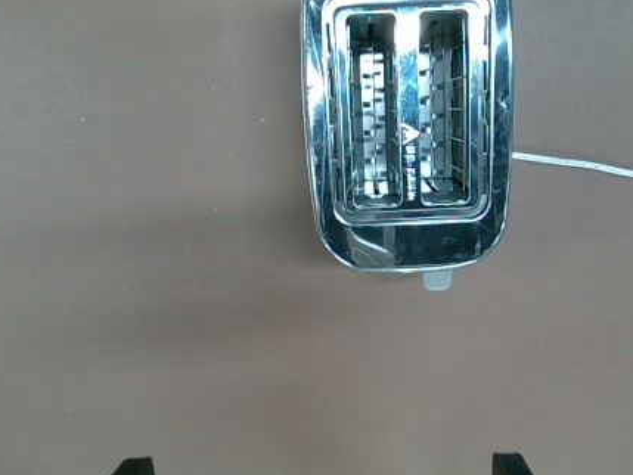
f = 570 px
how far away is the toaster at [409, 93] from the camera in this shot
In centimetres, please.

41.1 centimetres

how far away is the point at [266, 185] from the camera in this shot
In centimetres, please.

62.1 centimetres

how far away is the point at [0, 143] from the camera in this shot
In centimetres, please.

63.7 centimetres

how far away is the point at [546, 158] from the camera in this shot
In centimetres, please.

58.7 centimetres

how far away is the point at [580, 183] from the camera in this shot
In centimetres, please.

59.0 centimetres

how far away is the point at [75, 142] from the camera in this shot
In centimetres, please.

63.0 centimetres

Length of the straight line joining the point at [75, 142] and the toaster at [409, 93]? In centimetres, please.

38.8 centimetres

